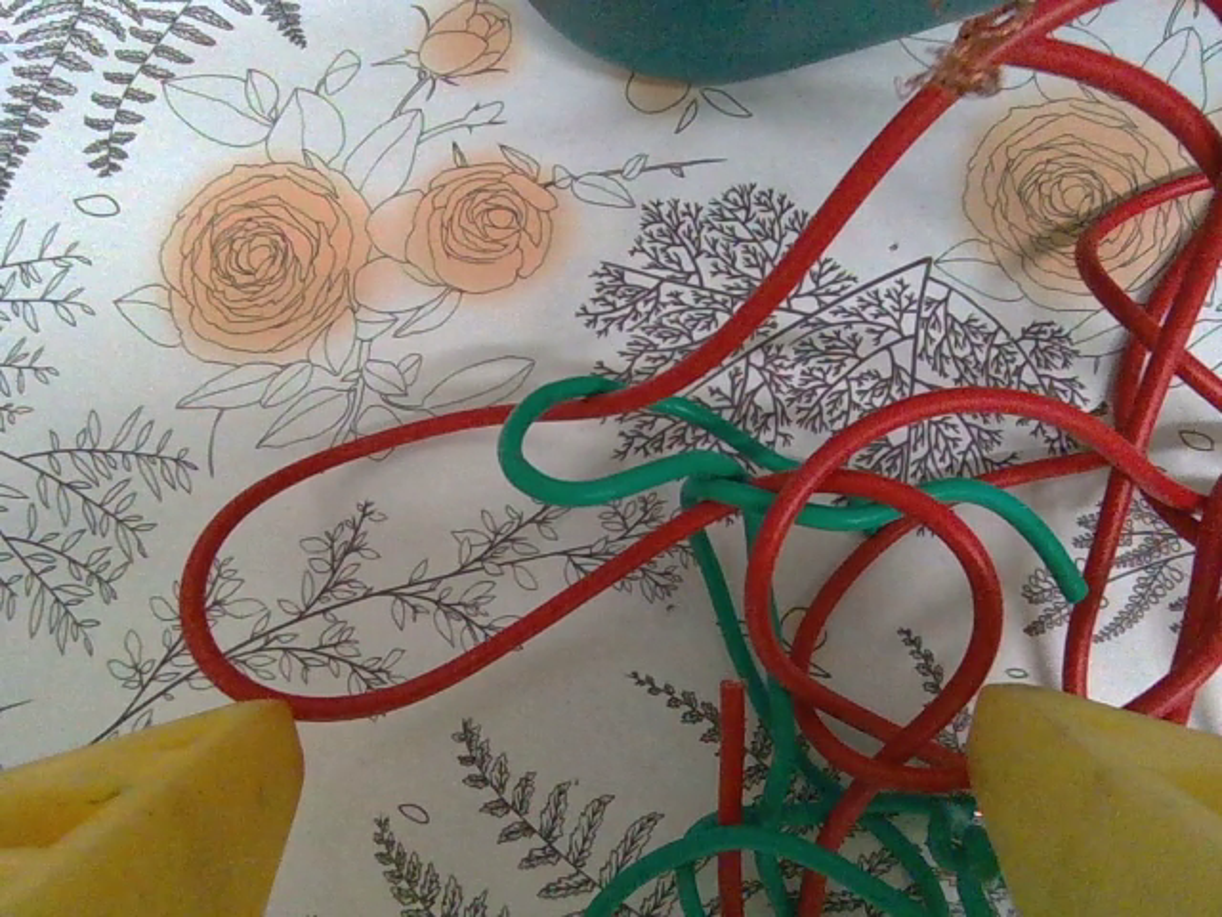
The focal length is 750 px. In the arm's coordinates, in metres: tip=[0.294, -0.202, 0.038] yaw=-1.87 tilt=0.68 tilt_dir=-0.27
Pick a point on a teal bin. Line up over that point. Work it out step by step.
Teal bin: at (707, 42)
Where the gripper would land: (635, 712)
Error right in the image: about 0.014 m
Error up in the image: about 0.105 m
Image right, in the arm's axes = (cos(yaw), sin(yaw)) = (cos(-1.87), sin(-1.87)) = (-0.295, -0.956)
Image up, in the arm's axes = (-sin(yaw), cos(yaw)) = (0.956, -0.295)
Move = error right * image right + error up * image up = 0.014 * (-0.295, -0.956) + 0.105 * (0.956, -0.295) = (0.096, -0.044) m
Goal = tip + move = (0.294, -0.202) + (0.096, -0.044) = (0.390, -0.246) m
Length of the move = sqrt(0.096^2 + (-0.044)^2) = 0.106 m
Lined up to begin with (within 0.02 m)? 0.106 >= 0.02, so no
